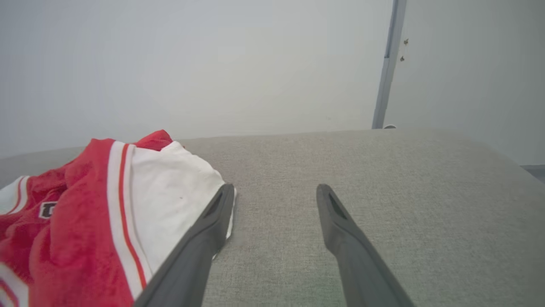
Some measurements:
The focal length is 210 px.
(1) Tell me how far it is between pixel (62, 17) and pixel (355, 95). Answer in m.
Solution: 0.694 m or so.
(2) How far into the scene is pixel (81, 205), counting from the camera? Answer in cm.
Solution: About 17.4 cm from the camera.
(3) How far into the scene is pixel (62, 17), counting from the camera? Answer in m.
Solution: Looks like 0.442 m.
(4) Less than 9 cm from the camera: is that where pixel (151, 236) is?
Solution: No.
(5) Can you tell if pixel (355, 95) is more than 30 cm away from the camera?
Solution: Yes.
